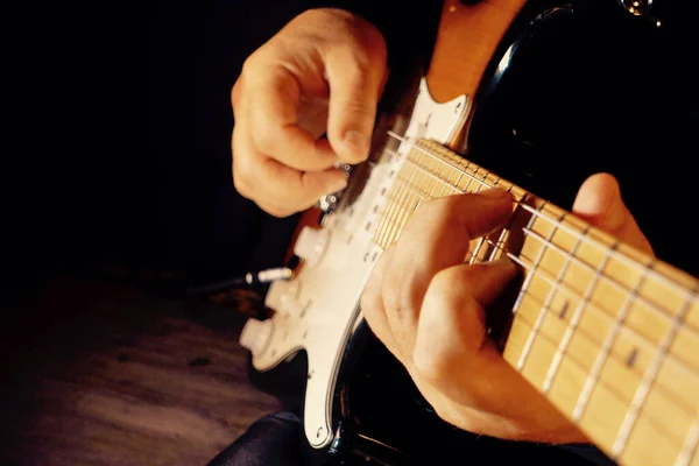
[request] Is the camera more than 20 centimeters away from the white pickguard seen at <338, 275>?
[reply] Yes.
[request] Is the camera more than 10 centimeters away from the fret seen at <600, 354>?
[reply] Yes.
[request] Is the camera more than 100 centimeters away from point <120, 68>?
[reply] No.
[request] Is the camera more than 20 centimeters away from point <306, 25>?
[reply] Yes.
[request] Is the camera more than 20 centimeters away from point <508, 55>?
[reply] Yes.
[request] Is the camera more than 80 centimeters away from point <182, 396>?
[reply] No.
